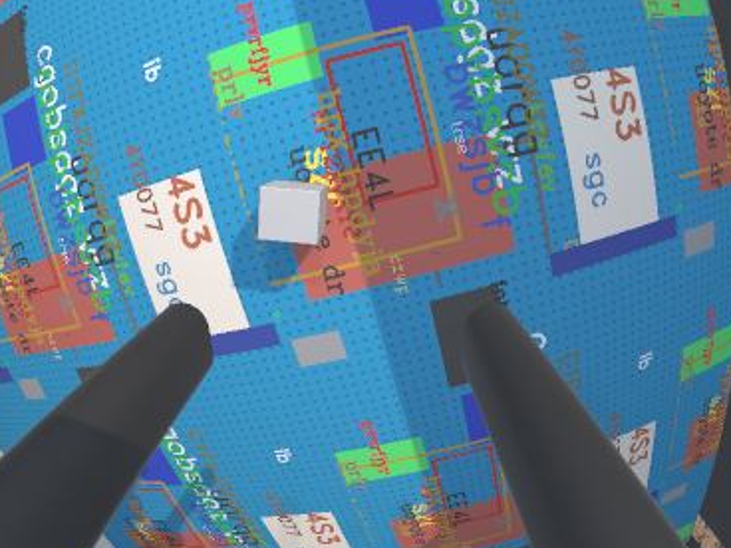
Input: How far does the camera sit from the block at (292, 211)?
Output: about 29.4 centimetres
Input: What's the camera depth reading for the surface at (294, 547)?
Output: about 47.9 centimetres
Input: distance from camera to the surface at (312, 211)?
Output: about 29.4 centimetres
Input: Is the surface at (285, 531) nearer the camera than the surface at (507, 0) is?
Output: no
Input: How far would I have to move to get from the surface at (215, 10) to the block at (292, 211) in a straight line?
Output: about 19.0 centimetres
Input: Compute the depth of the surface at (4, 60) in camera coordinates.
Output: about 30.3 centimetres
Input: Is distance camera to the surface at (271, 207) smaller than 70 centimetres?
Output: yes
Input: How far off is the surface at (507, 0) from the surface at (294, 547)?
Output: about 64.8 centimetres
